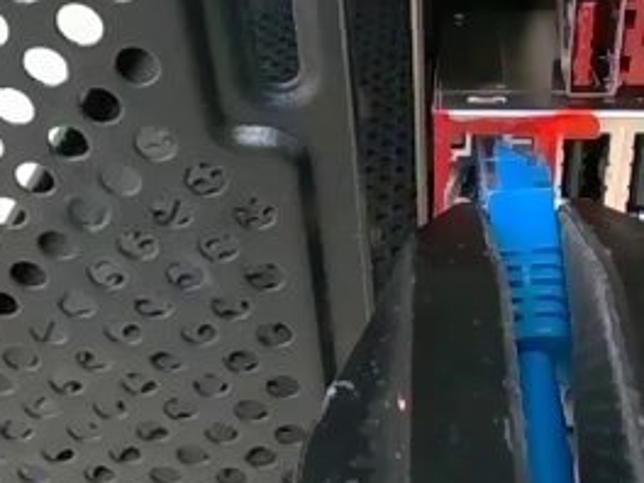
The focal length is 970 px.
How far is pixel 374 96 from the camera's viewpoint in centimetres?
12.2

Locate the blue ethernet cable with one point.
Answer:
[537, 393]

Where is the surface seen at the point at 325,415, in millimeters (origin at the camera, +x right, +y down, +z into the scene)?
(0, 12, 72)

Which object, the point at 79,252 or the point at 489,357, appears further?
the point at 79,252

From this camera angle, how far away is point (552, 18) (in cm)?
12.1

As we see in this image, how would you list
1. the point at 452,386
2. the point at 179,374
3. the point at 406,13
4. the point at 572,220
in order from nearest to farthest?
the point at 452,386 → the point at 572,220 → the point at 406,13 → the point at 179,374

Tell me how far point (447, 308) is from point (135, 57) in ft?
0.191

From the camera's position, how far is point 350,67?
112mm

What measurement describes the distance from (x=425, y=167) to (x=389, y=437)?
64mm

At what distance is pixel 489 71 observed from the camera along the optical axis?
0.121 m

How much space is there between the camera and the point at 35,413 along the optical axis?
15.4 cm

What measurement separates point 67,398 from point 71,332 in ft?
0.046

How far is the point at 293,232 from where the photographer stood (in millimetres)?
128

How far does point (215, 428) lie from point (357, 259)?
0.042 m

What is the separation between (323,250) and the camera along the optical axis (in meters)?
0.132

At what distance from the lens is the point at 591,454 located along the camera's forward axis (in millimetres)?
71

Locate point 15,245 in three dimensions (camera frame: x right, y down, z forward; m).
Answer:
(-0.040, 0.000, 0.132)

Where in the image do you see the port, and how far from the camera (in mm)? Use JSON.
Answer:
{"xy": [489, 164], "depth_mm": 118}

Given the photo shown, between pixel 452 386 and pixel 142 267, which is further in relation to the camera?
pixel 142 267
